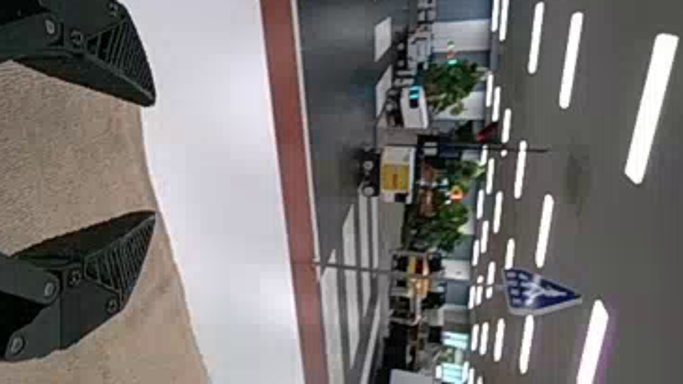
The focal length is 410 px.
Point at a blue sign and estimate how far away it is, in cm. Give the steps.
Pixel: (537, 293)
Endpoints: (506, 291), (573, 291)
Size in the image = 573 - 506 = 67 px
Real size ≈ 45.7 cm
Depth = focal length * real size / size in the image = 410 * 45.7 / 67 = 279.7 cm
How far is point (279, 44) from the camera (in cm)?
290.7
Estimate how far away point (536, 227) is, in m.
6.721
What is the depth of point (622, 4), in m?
3.996
